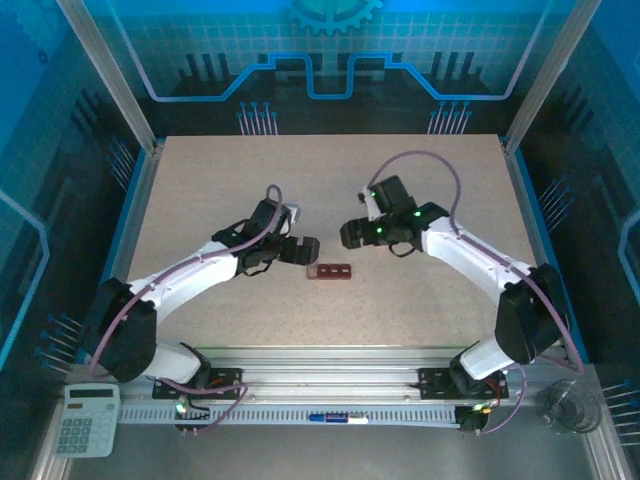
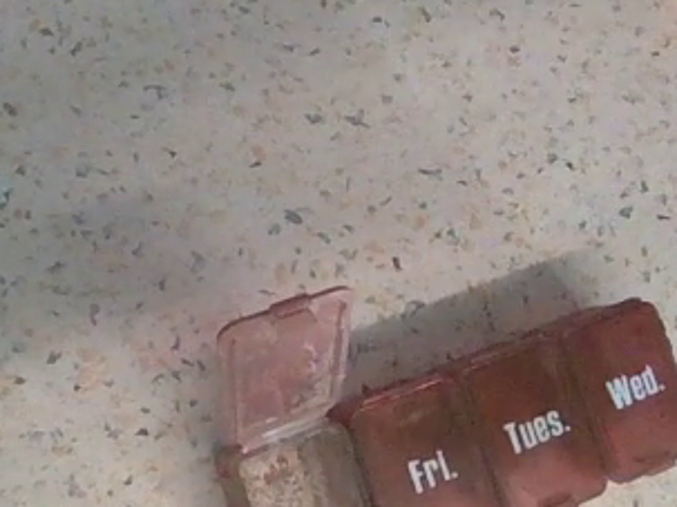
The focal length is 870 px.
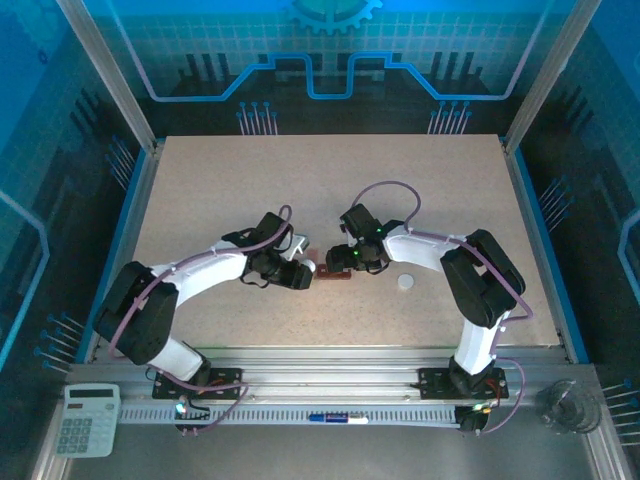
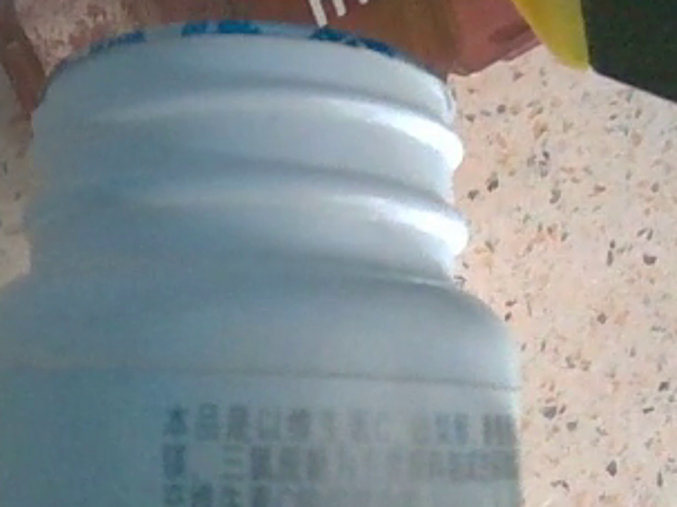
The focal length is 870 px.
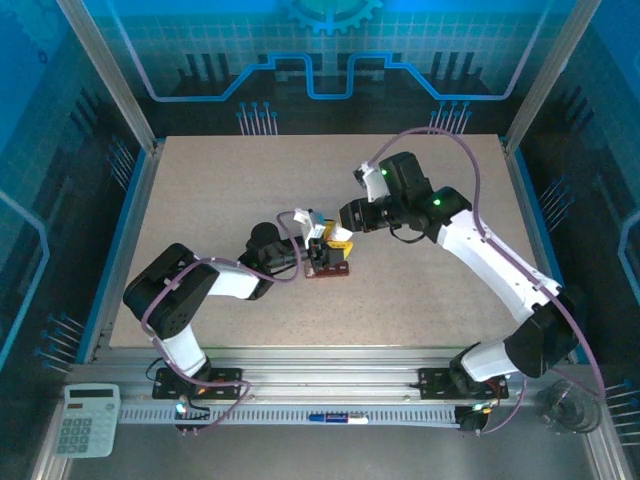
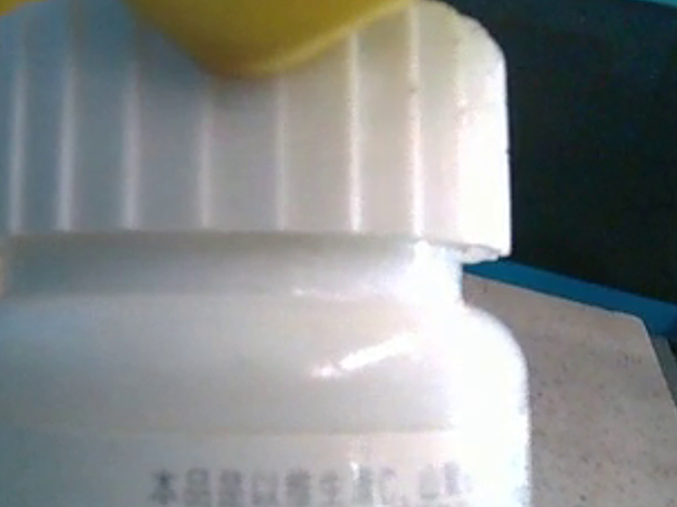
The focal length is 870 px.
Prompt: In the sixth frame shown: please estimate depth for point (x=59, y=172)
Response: 47 millimetres

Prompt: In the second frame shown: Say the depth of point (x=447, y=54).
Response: 240 millimetres

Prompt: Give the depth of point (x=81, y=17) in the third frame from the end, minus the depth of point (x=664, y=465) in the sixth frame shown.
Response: -368 millimetres

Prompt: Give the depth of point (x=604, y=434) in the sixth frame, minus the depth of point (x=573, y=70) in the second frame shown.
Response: 230 millimetres

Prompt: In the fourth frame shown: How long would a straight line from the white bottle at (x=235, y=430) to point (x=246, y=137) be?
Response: 21 millimetres

